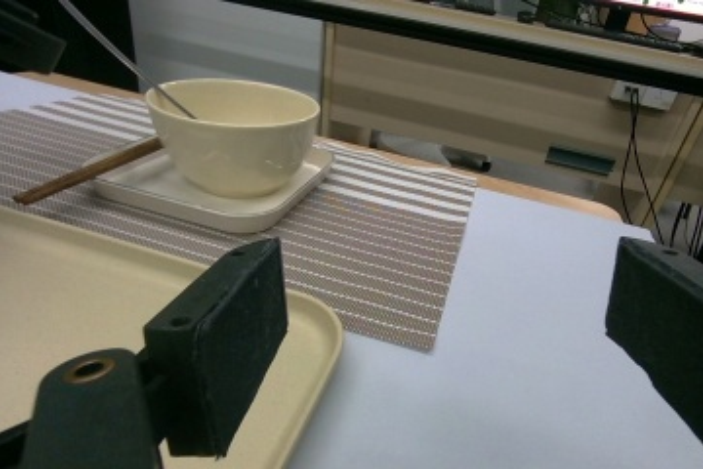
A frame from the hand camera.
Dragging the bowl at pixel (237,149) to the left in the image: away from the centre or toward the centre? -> Away from the centre.
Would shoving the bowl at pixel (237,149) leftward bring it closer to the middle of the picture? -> No.
